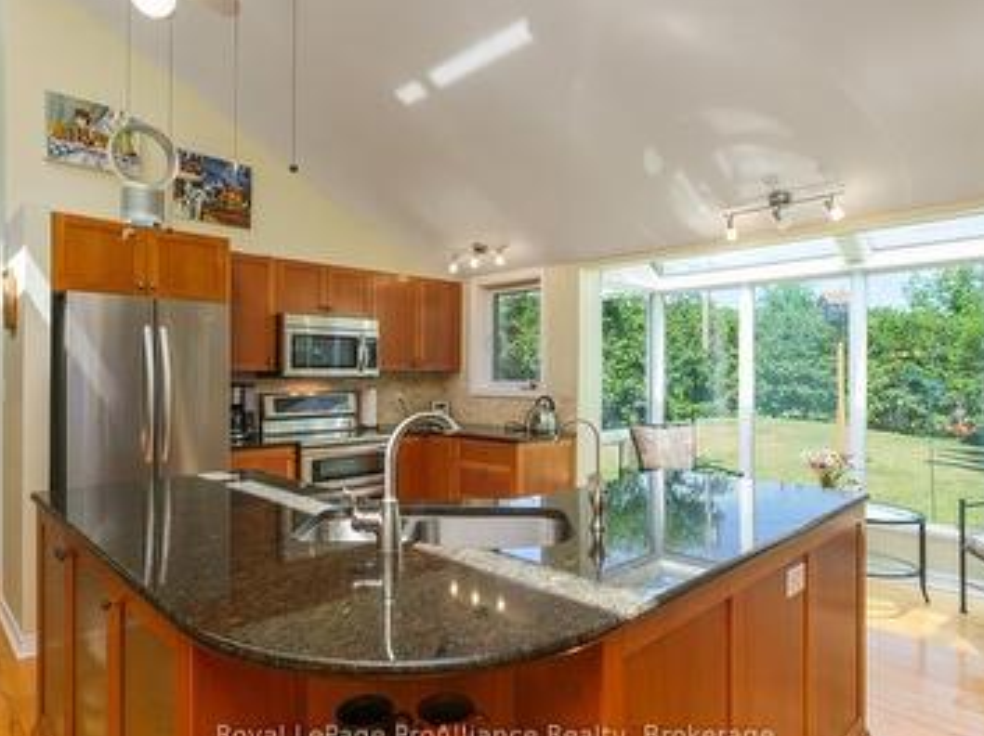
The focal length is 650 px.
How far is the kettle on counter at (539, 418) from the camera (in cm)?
474.2
